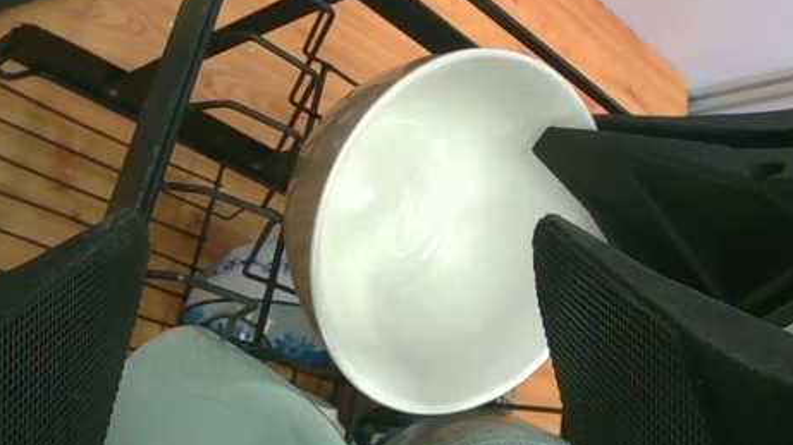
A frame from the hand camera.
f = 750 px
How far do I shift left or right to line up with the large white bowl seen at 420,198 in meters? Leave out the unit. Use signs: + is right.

+0.027

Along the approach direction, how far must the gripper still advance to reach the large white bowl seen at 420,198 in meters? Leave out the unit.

0.067

